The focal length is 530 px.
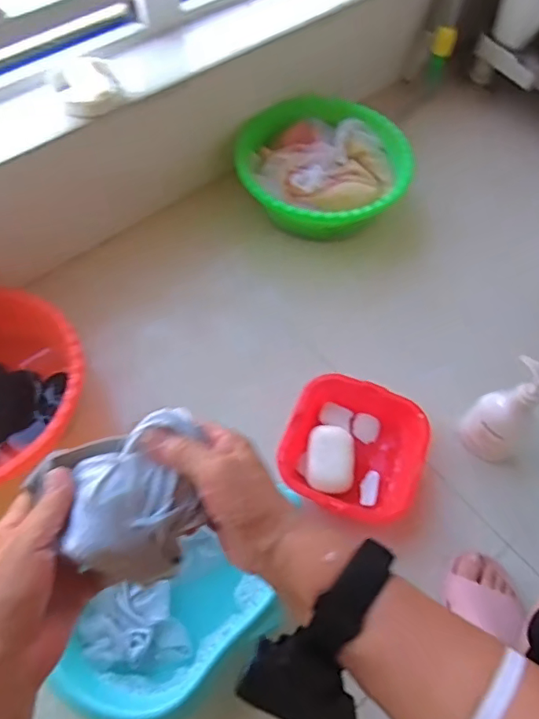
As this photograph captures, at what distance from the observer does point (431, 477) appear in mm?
747

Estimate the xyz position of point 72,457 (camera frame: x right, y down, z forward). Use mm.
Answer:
(-133, 66, 355)

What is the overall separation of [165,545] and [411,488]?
0.442 meters

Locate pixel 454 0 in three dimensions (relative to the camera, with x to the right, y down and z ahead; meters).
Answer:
(0.366, -0.710, 1.040)

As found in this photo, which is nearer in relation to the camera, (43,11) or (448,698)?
(448,698)

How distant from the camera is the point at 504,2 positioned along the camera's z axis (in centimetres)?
106.0

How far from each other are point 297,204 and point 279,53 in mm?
301

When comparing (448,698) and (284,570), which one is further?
(284,570)

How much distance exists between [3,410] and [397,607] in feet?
2.157

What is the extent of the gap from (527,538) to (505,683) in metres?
0.499

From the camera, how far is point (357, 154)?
0.973 meters

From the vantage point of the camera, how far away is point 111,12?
2.847 ft

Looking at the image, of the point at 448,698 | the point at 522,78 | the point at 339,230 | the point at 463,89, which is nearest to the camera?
the point at 448,698

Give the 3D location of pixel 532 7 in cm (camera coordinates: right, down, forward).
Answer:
(51.6, -69.0, 103.1)

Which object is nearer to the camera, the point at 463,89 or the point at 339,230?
the point at 339,230

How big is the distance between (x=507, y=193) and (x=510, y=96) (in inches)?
11.24

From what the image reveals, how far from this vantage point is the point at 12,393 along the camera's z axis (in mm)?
765

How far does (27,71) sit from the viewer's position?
78.7cm

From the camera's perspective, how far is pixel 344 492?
0.725 m

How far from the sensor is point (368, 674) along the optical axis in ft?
0.972

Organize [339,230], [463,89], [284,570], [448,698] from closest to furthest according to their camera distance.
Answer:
[448,698] → [284,570] → [339,230] → [463,89]

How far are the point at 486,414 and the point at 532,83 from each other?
82.4 centimetres

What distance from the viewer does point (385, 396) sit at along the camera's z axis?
0.765m
